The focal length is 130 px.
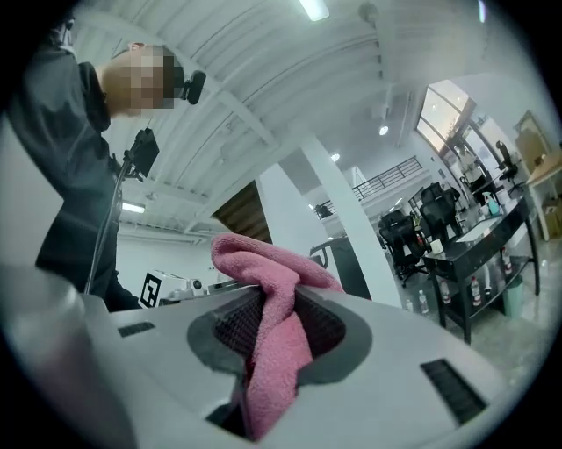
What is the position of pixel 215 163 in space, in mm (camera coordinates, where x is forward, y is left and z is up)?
(1869, 1018, 919)

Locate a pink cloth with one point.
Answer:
(262,341)

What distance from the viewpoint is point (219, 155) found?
5.805 feet

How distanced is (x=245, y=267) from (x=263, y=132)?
1.827 meters

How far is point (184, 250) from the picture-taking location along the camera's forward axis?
3.108 metres

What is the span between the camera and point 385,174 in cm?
553.2

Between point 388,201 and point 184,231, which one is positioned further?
point 388,201

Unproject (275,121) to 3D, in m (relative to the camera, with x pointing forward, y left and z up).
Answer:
(1.548, 0.069, 1.365)

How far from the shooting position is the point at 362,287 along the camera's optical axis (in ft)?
4.197

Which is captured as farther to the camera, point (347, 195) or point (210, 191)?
point (210, 191)

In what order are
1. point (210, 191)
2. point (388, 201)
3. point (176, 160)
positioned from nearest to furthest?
point (176, 160), point (210, 191), point (388, 201)

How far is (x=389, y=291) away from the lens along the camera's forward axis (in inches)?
31.91

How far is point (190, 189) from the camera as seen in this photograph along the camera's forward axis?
2.153 meters

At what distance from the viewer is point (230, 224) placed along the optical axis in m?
3.094

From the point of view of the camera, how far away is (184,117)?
3.581ft

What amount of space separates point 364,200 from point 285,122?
19.753 feet

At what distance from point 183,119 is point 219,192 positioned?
1.277 m

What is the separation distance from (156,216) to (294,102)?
3.355 metres
